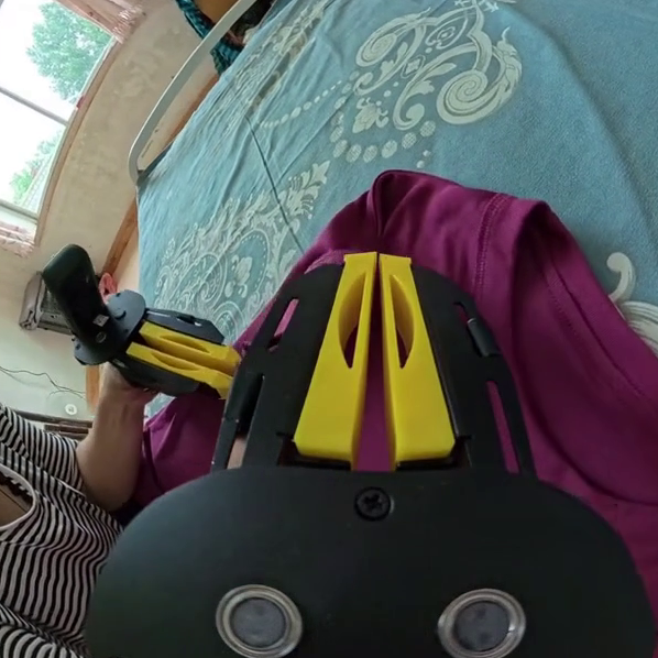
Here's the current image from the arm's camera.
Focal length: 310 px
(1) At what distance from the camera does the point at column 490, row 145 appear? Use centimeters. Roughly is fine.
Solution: 22 centimeters
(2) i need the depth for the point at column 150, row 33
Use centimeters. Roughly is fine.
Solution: 192 centimeters
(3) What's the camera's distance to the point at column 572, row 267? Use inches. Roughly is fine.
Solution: 7 inches
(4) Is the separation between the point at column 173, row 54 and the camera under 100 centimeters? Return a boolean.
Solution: false
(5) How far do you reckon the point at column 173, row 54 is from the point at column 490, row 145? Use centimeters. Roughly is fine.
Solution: 382 centimeters
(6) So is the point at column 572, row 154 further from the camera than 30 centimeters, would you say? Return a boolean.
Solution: false
